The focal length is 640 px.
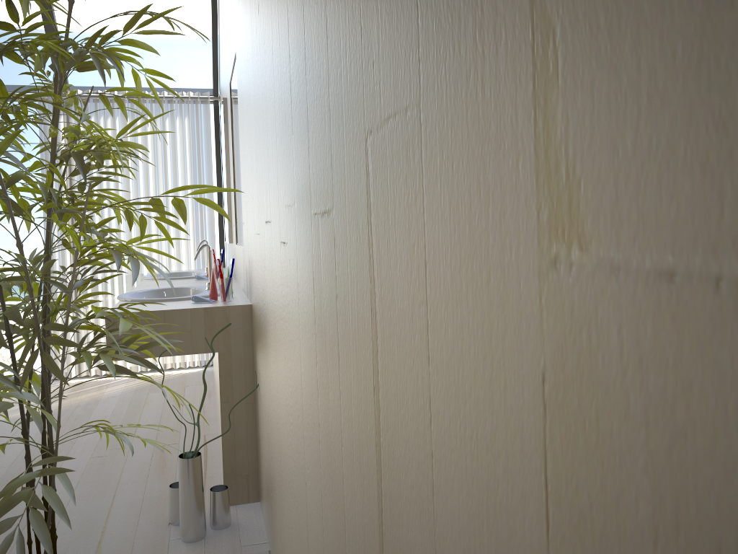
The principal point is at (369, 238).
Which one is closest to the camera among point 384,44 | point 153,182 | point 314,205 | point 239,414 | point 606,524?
point 606,524

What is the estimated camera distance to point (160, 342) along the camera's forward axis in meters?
1.04

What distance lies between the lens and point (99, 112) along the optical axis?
4627 millimetres

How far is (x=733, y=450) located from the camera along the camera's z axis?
22 centimetres

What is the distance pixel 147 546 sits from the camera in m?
2.17

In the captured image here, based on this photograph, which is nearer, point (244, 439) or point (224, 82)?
point (244, 439)

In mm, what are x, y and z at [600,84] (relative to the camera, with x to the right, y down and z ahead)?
(104, -69, 287)

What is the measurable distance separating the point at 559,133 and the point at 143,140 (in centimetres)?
482

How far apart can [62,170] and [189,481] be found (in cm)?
315

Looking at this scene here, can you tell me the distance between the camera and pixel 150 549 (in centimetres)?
215

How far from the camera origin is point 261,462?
2299 mm

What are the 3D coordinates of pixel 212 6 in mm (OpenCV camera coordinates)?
(-1082, -1606, 4423)

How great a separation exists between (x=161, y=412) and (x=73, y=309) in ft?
8.51

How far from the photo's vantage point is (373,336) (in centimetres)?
69

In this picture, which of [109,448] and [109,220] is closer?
[109,220]

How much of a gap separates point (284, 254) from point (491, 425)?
1.05m

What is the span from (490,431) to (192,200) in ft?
15.2

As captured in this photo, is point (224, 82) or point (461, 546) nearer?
point (461, 546)

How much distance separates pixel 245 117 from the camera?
240 centimetres

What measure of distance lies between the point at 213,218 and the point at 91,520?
2.73 m

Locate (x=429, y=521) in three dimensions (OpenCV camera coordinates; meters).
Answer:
(0.05, 0.24, 0.54)

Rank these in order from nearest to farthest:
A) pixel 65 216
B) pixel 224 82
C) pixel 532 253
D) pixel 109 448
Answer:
1. pixel 532 253
2. pixel 65 216
3. pixel 109 448
4. pixel 224 82

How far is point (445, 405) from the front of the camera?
1.61 feet
